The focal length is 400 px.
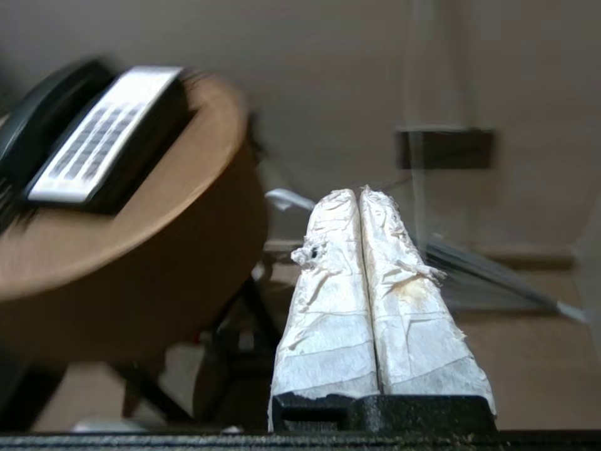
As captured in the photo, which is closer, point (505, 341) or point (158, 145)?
point (158, 145)

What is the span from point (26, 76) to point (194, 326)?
0.66 m

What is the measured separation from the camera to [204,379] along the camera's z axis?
3.062 feet

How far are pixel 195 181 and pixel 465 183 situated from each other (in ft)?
1.90

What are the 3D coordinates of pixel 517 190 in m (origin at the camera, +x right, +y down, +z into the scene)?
(0.436, -0.071, 0.784)

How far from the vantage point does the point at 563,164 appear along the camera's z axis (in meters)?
0.72

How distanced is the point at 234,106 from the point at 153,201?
166mm

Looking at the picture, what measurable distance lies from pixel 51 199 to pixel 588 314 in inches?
38.41

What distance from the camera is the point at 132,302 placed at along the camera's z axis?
16.10 inches

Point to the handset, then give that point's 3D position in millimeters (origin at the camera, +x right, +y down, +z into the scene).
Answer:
(39,125), at (-277, -106, 443)

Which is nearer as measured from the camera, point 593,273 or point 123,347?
point 123,347

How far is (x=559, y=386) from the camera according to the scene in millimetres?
771

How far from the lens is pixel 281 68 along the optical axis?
2.259 ft

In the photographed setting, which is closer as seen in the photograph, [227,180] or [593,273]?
[227,180]

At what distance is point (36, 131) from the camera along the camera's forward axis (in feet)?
1.44

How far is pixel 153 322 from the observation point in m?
0.44

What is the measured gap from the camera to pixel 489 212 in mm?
846

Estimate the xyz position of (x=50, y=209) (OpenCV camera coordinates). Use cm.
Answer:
(-25.6, -1.6, 42.6)
